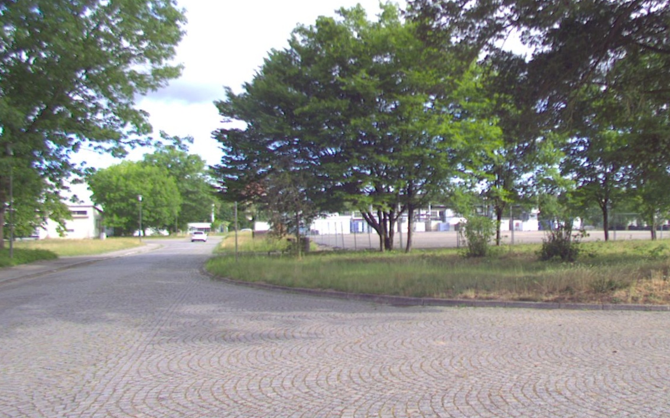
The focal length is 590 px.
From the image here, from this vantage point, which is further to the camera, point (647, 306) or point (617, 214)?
point (617, 214)

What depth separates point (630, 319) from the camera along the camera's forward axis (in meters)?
9.66

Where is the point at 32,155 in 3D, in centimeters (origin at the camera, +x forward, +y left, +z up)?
(3087, 1456, 252)

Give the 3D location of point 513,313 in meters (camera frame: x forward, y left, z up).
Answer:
(11.08, -3.48, -1.98)

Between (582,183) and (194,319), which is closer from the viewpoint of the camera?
(194,319)

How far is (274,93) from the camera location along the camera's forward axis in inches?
995

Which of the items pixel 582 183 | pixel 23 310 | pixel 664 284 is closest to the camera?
pixel 664 284

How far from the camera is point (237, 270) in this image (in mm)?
20471

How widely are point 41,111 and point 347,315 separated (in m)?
24.1

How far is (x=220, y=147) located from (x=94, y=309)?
53.9 ft

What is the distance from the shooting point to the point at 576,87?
14.3 meters

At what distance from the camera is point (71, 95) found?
32198 millimetres

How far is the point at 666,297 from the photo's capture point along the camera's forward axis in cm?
1054

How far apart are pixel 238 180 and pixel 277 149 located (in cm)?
429

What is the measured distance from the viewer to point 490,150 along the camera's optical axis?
23.6 m

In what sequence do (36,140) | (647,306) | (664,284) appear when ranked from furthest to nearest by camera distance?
1. (36,140)
2. (664,284)
3. (647,306)

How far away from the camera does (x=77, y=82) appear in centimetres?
2740

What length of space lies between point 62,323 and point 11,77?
22.0 meters

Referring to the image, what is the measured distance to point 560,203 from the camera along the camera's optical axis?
1372 inches

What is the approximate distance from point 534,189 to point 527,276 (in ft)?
50.4

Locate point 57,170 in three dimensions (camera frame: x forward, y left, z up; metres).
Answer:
(35.60, 15.50, 2.09)

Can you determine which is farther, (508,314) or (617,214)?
(617,214)

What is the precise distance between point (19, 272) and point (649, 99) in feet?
84.0
